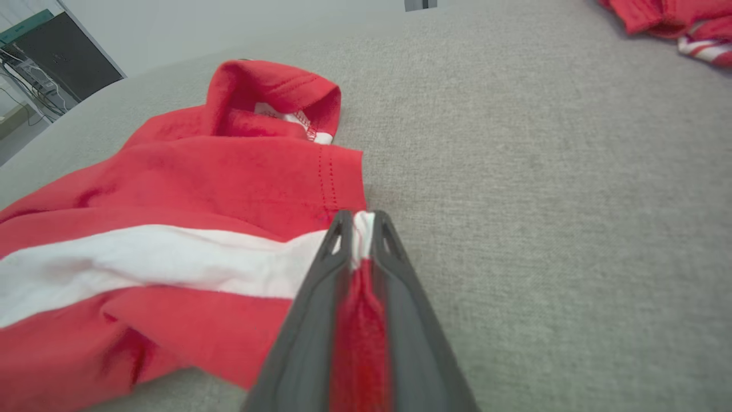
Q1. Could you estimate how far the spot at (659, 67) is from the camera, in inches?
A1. 6 in

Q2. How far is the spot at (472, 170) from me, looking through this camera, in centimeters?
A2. 14 cm

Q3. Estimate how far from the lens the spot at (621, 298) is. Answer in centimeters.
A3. 9 cm

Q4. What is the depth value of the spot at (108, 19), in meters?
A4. 0.76 m

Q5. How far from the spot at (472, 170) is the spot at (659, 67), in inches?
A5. 5 in

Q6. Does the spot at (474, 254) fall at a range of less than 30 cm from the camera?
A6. Yep

